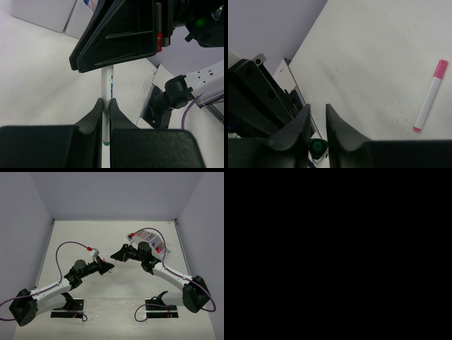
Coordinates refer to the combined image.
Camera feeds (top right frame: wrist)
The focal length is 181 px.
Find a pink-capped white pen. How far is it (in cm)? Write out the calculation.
Pixel: (430, 95)
Opposite edges: (416, 131), (444, 60)
Size in the image = √((444 − 416)² + (131 − 60)²) = 76 px
Physical size ≈ 12.2 cm
Distance = focal length × physical size / size in the image = 181 × 12.2 / 76 = 29.1 cm
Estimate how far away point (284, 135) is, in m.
0.09
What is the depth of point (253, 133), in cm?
19.6
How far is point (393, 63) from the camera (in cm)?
36.1
